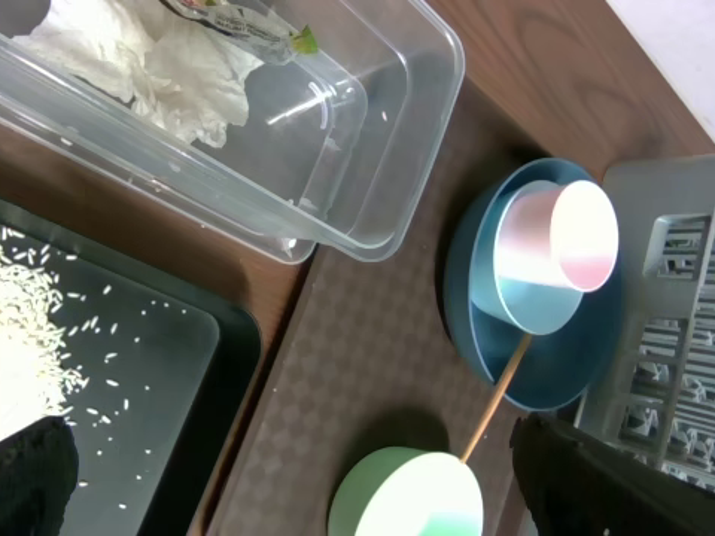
Input: If the white tissue slid sideways at a constant speed, which way, left or right, would get it out of the photo later?
Output: right
Input: Which side of the white tissue would I tap, right or left as seen in the image, to move it closer to the pink cup?
Output: left
Input: If detections are sorted by top-left-origin y in ascending order, which comes first, the pink cup or the white tissue?
Output: the white tissue
